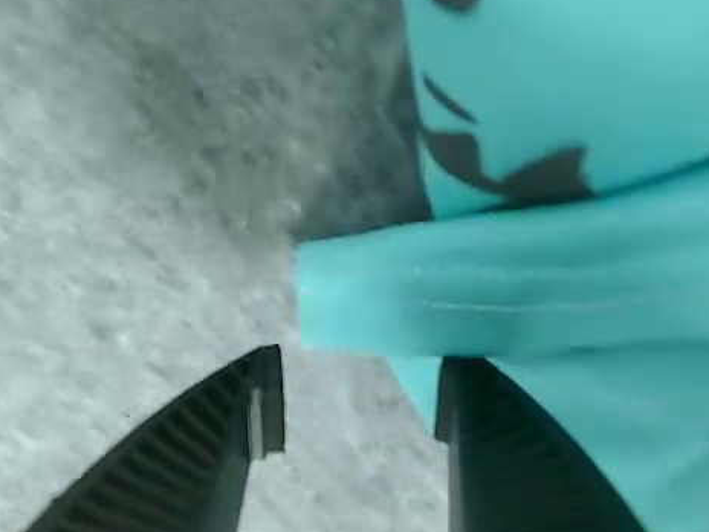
Prompt: Are the camera and pixel (148, 291) separated by more than 9 centimeters?
Response: yes

Prompt: Of pixel (422, 373) and pixel (317, 425), which sits deeper in the scene?
Response: pixel (317, 425)

Prompt: Pick the nearer of pixel (485, 100) and pixel (16, 502).
Response: pixel (485, 100)

Prompt: How far back from the lens is pixel (81, 340)? (in cm)
Response: 15.8 centimeters

Prompt: Check whether the distance from the camera to pixel (450, 165) is below 8 centimeters.
Response: no

